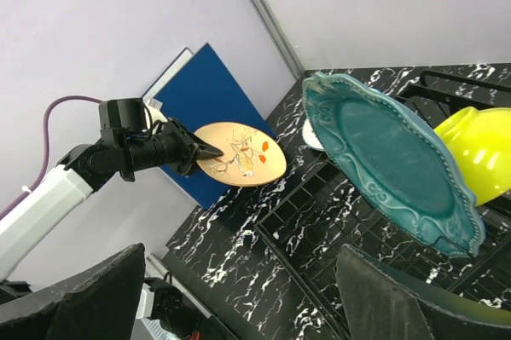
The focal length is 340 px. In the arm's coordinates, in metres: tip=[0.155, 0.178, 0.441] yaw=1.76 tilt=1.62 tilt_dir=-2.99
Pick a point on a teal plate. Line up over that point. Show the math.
Teal plate: pixel (387, 153)
Spot straight below the gripper: below the picture
Error right in the picture ≈ 0.077 m
Error up in the picture ≈ 0.153 m
Picture right, in the arm's axes = (cos(yaw), sin(yaw)) = (cos(1.76), sin(1.76)) = (-0.188, 0.982)
Picture up, in the arm's axes = (-sin(yaw), cos(yaw)) = (-0.982, -0.188)
Move = error right * picture right + error up * picture up = 0.077 * (-0.188, 0.982) + 0.153 * (-0.982, -0.188) = (-0.165, 0.047) m
Target = tip + move = (0.155, 0.178) + (-0.165, 0.047) = (-0.010, 0.225) m
Length of the move = sqrt((-0.165)^2 + 0.047^2) = 0.172 m
Lined up to begin with (within 0.02 m)? 0.172 >= 0.02, so no
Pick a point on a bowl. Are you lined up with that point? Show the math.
Bowl: pixel (481, 145)
Spot straight below the gripper: below the picture
Error right in the picture ≈ 0.144 m
Error up in the picture ≈ 0.133 m
Picture right, in the arm's axes = (cos(yaw), sin(yaw)) = (cos(1.76), sin(1.76)) = (-0.188, 0.982)
Picture up, in the arm's axes = (-sin(yaw), cos(yaw)) = (-0.982, -0.188)
Move = error right * picture right + error up * picture up = 0.144 * (-0.188, 0.982) + 0.133 * (-0.982, -0.188) = (-0.158, 0.116) m
Target = tip + move = (0.155, 0.178) + (-0.158, 0.116) = (-0.003, 0.294) m
Length of the move = sqrt((-0.158)^2 + 0.116^2) = 0.196 m
Lined up (within 0.02 m)? 0.196 >= 0.02, so no
